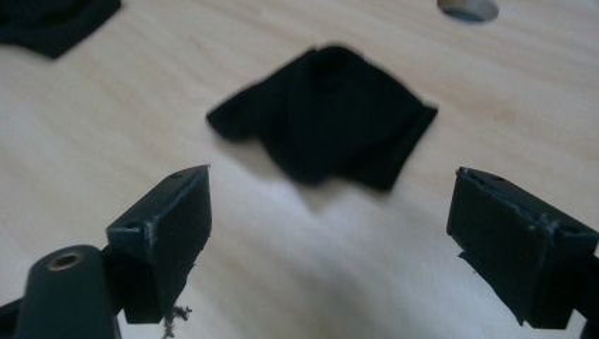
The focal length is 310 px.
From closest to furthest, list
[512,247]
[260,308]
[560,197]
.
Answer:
[512,247]
[260,308]
[560,197]

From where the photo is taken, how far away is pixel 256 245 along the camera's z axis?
0.155m

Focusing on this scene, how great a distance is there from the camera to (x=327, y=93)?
0.179 m

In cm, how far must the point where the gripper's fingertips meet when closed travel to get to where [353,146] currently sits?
5.7

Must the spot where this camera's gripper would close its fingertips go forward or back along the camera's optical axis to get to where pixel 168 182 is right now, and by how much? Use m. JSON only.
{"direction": "back", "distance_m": 0.029}

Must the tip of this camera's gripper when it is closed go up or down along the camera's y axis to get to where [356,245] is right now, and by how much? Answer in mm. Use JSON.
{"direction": "down", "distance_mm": 31}

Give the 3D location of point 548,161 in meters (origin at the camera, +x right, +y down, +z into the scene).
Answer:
(0.145, -0.004, 0.176)

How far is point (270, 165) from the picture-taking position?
7.05 inches

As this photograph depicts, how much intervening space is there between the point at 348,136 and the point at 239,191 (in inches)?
2.63

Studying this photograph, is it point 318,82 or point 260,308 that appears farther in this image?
point 318,82

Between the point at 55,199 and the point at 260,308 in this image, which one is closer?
the point at 260,308

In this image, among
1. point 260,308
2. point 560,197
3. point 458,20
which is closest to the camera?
point 260,308

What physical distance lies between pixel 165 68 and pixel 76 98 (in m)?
0.063

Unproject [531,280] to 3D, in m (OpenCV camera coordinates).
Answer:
(0.050, 0.024, 0.066)

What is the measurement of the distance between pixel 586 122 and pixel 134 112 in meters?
0.291

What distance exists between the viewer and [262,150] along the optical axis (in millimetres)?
185

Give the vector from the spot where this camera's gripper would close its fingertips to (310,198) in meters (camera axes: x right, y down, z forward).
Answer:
(-0.003, 0.009, 0.055)

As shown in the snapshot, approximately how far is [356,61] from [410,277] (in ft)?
0.415

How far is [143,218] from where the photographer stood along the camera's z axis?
2.54 inches

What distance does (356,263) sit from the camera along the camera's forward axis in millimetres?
149

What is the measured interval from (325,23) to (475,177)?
209mm

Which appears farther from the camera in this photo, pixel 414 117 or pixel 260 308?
pixel 414 117

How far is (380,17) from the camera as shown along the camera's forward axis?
254mm

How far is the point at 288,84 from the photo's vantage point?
183 mm

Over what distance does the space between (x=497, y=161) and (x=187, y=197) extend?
0.573 ft

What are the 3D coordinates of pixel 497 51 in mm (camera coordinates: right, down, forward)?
(150, -89, 230)

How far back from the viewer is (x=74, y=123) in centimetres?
20.0
